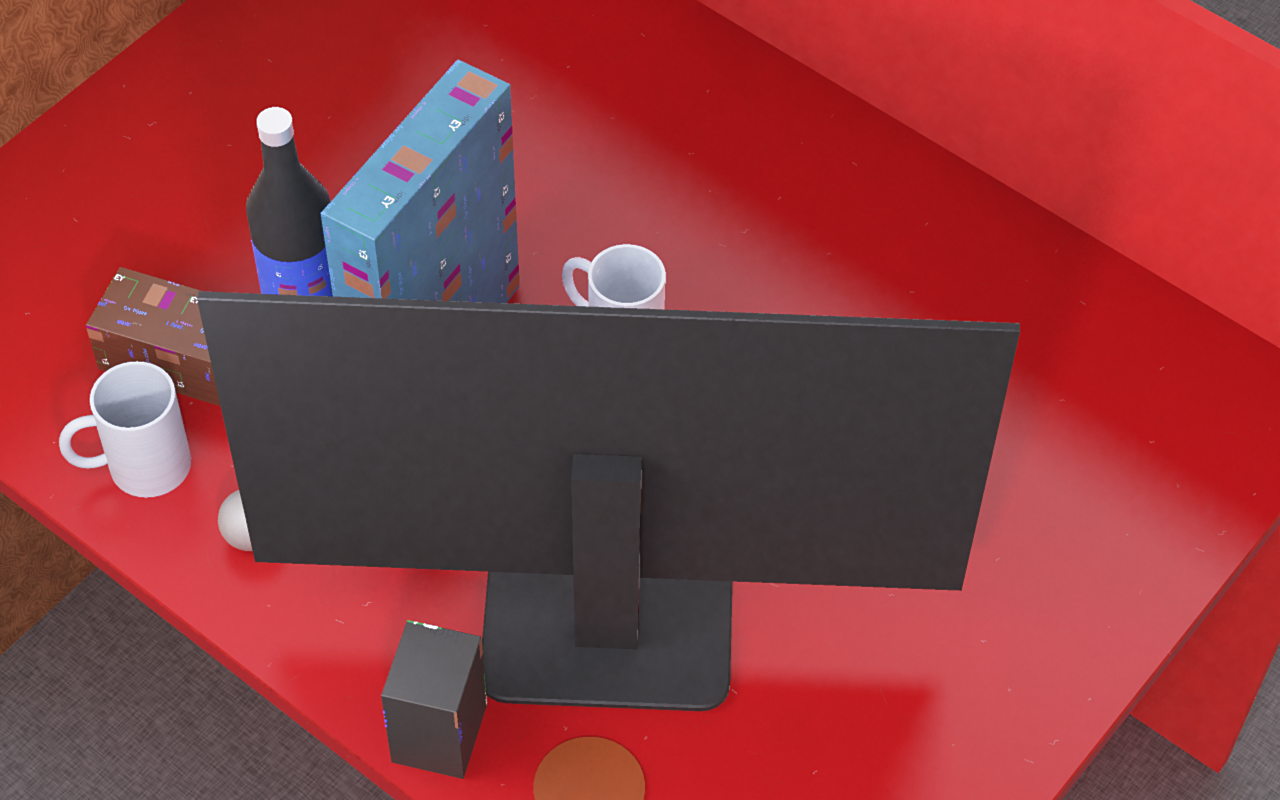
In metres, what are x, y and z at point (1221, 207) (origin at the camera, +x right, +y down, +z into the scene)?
(0.542, -0.179, 2.360)

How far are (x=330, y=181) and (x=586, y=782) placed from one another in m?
0.717

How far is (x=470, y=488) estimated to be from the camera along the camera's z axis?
6.809 feet

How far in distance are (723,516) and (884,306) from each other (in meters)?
0.445

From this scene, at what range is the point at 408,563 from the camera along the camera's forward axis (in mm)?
2178

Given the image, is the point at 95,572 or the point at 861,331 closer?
the point at 861,331

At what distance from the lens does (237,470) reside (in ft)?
6.783

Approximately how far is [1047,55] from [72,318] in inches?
37.96

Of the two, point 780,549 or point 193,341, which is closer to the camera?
point 780,549

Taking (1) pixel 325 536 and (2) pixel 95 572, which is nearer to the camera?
(1) pixel 325 536

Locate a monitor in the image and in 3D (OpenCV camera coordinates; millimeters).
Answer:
(608, 465), at (-25, 52, 2018)

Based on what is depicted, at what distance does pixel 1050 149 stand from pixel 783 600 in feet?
1.772

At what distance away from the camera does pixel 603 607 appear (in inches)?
85.55

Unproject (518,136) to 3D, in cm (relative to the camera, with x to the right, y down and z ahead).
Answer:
(-12.4, -26.9, 258.1)

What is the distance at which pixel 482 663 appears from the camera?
2141 millimetres

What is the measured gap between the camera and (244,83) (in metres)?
2.618

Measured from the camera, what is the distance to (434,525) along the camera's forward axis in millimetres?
2125

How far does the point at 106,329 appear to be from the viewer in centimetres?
234.7
